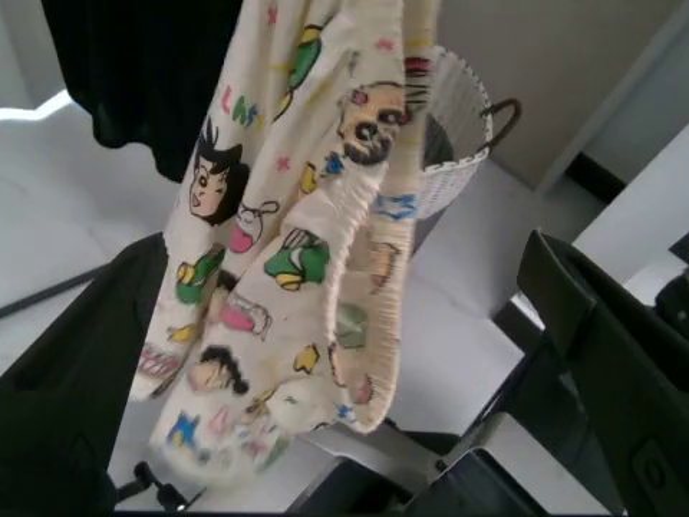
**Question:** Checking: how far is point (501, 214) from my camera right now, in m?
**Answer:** approx. 1.475 metres

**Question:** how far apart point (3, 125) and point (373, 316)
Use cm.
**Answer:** approx. 136.5 centimetres

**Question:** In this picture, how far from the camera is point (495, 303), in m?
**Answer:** approx. 1.244 metres

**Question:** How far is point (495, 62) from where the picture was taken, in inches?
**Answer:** approx. 60.3 inches

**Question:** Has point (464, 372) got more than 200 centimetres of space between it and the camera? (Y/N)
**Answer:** N

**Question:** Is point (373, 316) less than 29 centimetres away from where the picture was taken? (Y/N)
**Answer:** Y

